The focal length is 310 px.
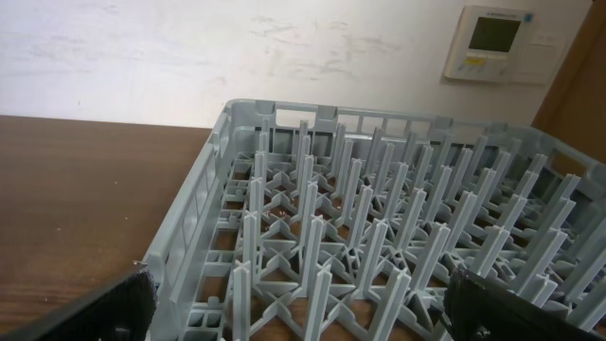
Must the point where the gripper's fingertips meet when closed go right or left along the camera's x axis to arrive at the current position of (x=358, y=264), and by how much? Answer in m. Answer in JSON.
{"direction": "right", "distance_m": 0.059}

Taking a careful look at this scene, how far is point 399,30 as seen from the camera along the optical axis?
54.7 cm

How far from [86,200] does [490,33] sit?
0.706m

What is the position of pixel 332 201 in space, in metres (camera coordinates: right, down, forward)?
(0.045, 0.045, 0.430)

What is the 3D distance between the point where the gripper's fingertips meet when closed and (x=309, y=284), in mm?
194

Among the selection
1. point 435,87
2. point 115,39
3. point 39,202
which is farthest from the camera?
point 435,87

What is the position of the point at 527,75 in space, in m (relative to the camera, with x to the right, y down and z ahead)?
(0.454, -0.187, 0.606)

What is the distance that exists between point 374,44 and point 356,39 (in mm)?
35

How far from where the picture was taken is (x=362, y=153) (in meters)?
0.489

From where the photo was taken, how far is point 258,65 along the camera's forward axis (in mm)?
560

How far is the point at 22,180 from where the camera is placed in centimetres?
40.8

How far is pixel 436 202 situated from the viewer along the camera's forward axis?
0.381 meters

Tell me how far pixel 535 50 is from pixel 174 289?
2.367 feet

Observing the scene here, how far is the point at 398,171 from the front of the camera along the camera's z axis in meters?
0.367

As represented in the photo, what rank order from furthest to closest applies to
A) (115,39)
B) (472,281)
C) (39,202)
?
1. (115,39)
2. (39,202)
3. (472,281)

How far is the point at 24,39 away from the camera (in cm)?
51.4

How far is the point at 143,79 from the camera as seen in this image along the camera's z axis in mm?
559

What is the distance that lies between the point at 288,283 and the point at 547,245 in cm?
23.0

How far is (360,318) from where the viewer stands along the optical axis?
0.268 m

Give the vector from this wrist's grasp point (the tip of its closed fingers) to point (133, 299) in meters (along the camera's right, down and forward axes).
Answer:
(-0.045, 0.001, -0.012)

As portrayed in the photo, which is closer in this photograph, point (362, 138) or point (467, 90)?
point (362, 138)

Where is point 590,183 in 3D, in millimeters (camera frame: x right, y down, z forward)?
(373, 18, 391)

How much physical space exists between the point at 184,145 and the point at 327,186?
10.55 inches

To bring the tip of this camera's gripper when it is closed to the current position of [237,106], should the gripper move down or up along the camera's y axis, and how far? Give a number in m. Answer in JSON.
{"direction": "up", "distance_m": 0.128}

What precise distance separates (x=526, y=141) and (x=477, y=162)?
0.109 meters

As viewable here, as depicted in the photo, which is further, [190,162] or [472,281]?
[190,162]

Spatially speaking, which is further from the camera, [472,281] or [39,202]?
[39,202]
